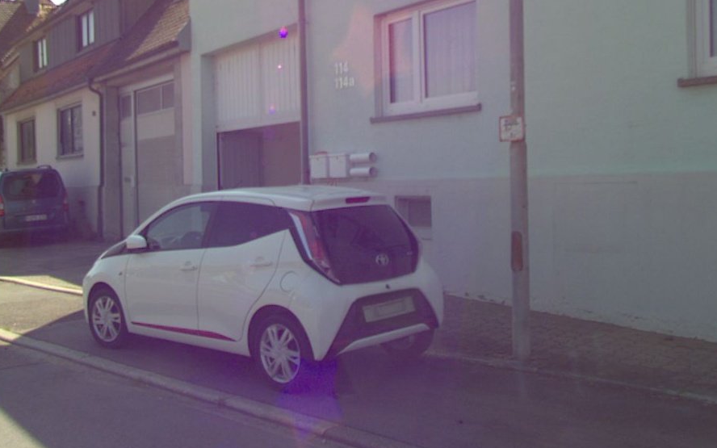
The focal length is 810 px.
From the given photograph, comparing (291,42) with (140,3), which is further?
(140,3)

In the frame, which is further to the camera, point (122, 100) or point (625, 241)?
point (122, 100)

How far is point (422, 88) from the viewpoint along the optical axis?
9.96m

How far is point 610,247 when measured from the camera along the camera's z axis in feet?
26.0

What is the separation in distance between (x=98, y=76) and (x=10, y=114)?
28.4ft

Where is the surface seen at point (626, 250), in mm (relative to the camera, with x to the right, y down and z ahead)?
(2408, 223, 7787)

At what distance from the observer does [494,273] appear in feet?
29.6

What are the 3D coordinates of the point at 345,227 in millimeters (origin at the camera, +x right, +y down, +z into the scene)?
(-104, 19, 5885)

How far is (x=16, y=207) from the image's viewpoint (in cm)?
1766

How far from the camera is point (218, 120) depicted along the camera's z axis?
14.4 m

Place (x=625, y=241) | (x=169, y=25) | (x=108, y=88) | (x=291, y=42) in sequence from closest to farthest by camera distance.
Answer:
1. (x=625, y=241)
2. (x=291, y=42)
3. (x=169, y=25)
4. (x=108, y=88)

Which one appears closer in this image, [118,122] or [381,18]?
[381,18]

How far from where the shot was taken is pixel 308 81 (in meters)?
11.4

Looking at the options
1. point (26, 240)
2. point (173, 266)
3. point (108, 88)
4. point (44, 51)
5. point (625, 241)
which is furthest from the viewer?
point (44, 51)

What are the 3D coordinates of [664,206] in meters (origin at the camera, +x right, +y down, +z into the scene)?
(2.63, -0.16, 7.44)

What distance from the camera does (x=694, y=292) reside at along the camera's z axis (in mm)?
7325

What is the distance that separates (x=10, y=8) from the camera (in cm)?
3237

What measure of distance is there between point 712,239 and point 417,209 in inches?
98.0

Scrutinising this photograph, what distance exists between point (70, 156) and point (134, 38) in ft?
18.7

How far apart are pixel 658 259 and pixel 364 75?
4.58 metres

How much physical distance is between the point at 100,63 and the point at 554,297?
42.2 ft

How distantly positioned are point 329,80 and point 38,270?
5.12 metres

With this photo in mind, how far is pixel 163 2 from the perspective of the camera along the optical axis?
16788 millimetres
